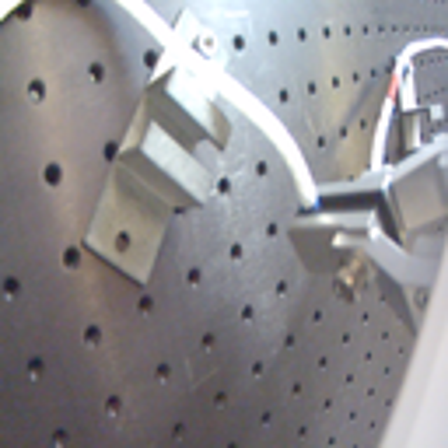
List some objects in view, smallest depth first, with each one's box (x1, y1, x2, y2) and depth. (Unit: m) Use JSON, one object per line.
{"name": "metal bracket", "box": [84, 10, 231, 284], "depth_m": 0.126}
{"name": "white cable", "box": [371, 38, 448, 172], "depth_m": 0.283}

